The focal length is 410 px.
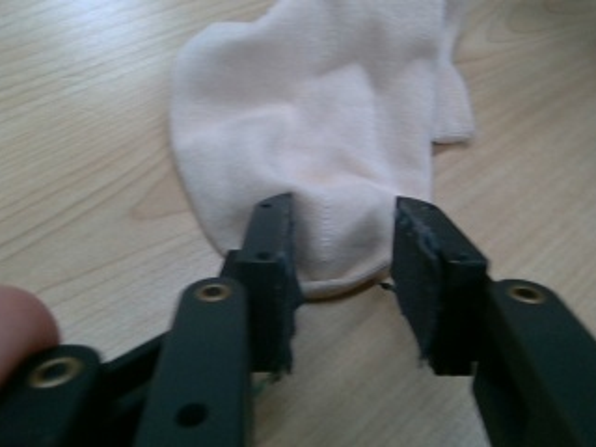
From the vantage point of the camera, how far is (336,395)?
0.324ft

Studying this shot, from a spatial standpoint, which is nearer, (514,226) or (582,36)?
(514,226)

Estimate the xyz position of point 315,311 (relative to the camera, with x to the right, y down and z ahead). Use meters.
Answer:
(0.005, 0.024, 0.108)

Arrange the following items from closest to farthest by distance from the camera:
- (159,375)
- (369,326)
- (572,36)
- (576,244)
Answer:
1. (159,375)
2. (369,326)
3. (576,244)
4. (572,36)

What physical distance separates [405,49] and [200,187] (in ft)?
0.286

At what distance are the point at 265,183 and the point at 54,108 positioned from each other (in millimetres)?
78

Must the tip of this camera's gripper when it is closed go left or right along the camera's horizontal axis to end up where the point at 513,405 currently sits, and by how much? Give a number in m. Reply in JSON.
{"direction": "right", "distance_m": 0.022}

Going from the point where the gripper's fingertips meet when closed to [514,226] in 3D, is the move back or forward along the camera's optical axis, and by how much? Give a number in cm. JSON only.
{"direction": "forward", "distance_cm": 1.8}

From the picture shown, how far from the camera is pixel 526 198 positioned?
5.31 inches

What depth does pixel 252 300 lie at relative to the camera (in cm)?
7.3

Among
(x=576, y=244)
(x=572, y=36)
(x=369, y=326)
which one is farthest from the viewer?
(x=572, y=36)

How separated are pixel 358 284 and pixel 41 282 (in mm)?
80

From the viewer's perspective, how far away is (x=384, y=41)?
5.40 inches

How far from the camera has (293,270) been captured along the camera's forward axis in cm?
8.7

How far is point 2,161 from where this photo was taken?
0.117m

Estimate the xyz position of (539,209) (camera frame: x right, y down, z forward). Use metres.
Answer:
(0.081, -0.005, 0.133)

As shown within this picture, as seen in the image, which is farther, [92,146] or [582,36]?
[582,36]

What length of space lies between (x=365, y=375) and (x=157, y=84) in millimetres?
113

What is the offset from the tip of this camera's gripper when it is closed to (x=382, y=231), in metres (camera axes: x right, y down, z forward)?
(0.010, 0.000, -0.010)

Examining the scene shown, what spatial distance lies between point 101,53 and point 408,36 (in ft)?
0.351

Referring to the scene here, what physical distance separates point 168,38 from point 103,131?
0.155ft

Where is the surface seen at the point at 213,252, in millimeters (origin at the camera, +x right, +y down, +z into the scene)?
(-23, 8, 108)

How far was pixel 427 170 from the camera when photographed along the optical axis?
0.122 m

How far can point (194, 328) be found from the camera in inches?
2.45

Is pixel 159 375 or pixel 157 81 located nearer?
pixel 159 375

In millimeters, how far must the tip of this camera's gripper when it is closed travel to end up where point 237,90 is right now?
53

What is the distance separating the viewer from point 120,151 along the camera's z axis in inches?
4.87
